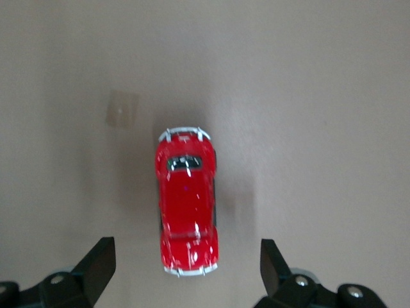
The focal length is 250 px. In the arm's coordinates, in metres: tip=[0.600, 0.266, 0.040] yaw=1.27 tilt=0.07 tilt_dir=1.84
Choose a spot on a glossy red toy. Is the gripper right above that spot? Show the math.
Glossy red toy: at (186, 209)
Going straight down, the gripper lands at: (190, 237)
Gap right in the picture: about -0.002 m
Gap up in the picture: about 0.020 m
Picture right, in the arm's axes = (cos(yaw), sin(yaw)) = (cos(1.27), sin(1.27)) = (0.296, 0.955)
Picture up, in the arm's axes = (-sin(yaw), cos(yaw)) = (-0.955, 0.296)
Move = gap right * picture right + gap up * picture up = -0.002 * (0.296, 0.955) + 0.020 * (-0.955, 0.296) = (-0.020, 0.004) m
Target = tip + move = (0.600, 0.266) + (-0.020, 0.004) = (0.580, 0.270) m
Length of the move = sqrt((-0.020)^2 + 0.004^2) = 0.02040 m
Lined up (within 0.02 m)? 0.02040 >= 0.02, so no
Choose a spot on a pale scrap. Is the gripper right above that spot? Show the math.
Pale scrap: at (121, 107)
Going straight down, the gripper lands at: (190, 237)
Gap right in the picture: about -0.052 m
Gap up in the picture: about 0.095 m
Picture right, in the arm's axes = (cos(yaw), sin(yaw)) = (cos(1.27), sin(1.27)) = (0.296, 0.955)
Picture up, in the arm's axes = (-sin(yaw), cos(yaw)) = (-0.955, 0.296)
Move = gap right * picture right + gap up * picture up = -0.052 * (0.296, 0.955) + 0.095 * (-0.955, 0.296) = (-0.106, -0.022) m
Target = tip + move = (0.600, 0.266) + (-0.106, -0.022) = (0.494, 0.244) m
Length of the move = sqrt((-0.106)^2 + (-0.022)^2) = 0.108 m
Lined up (within 0.02 m)? 0.108 >= 0.02, so no
